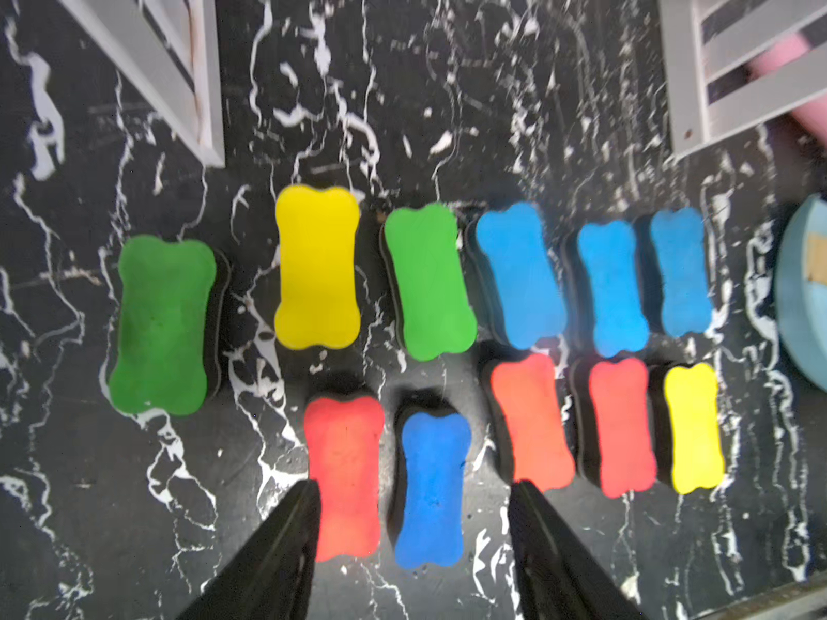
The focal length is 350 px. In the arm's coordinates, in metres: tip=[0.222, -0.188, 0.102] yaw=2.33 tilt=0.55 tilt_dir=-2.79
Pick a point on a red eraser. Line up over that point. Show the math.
Red eraser: pixel (343, 424)
Spot straight below the gripper: (381, 419)
Gap right in the picture ~ -0.018 m
Gap up in the picture ~ 0.000 m
Picture right, in the arm's axes = (cos(yaw), sin(yaw)) = (cos(2.33), sin(2.33)) = (-0.688, 0.725)
Picture up, in the arm's axes = (-sin(yaw), cos(yaw)) = (-0.725, -0.688)
Move = gap right * picture right + gap up * picture up = -0.018 * (-0.688, 0.725) + 0.000 * (-0.725, -0.688) = (0.012, -0.013) m
Goal = tip + move = (0.222, -0.188) + (0.012, -0.013) = (0.234, -0.201) m
Distance to move = sqrt(0.012**2 + (-0.013)**2) = 0.018 m
Lined up before moving (within 0.02 m)? 0.018 < 0.02, so yes
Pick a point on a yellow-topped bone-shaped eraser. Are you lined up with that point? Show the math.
Yellow-topped bone-shaped eraser: pixel (316, 216)
Spot straight below the gripper: (381, 419)
Gap right in the picture ~ -0.031 m
Gap up in the picture ~ 0.092 m
Picture right, in the arm's axes = (cos(yaw), sin(yaw)) = (cos(2.33), sin(2.33)) = (-0.688, 0.725)
Picture up, in the arm's axes = (-sin(yaw), cos(yaw)) = (-0.725, -0.688)
Move = gap right * picture right + gap up * picture up = -0.031 * (-0.688, 0.725) + 0.092 * (-0.725, -0.688) = (-0.045, -0.086) m
Goal = tip + move = (0.222, -0.188) + (-0.045, -0.086) = (0.177, -0.274) m
Distance to move = sqrt((-0.045)**2 + (-0.086)**2) = 0.097 m
Lined up (within 0.02 m)? 0.097 >= 0.02, so no
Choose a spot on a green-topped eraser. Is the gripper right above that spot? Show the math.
Green-topped eraser: pixel (419, 235)
Spot straight below the gripper: (381, 419)
Gap right in the picture ~ 0.018 m
Gap up in the picture ~ 0.085 m
Picture right, in the arm's axes = (cos(yaw), sin(yaw)) = (cos(2.33), sin(2.33)) = (-0.688, 0.725)
Picture up, in the arm's axes = (-sin(yaw), cos(yaw)) = (-0.725, -0.688)
Move = gap right * picture right + gap up * picture up = 0.018 * (-0.688, 0.725) + 0.085 * (-0.725, -0.688) = (-0.074, -0.045) m
Goal = tip + move = (0.222, -0.188) + (-0.074, -0.045) = (0.148, -0.233) m
Distance to move = sqrt((-0.074)**2 + (-0.045)**2) = 0.087 m
Lined up (within 0.02 m)? 0.087 >= 0.02, so no
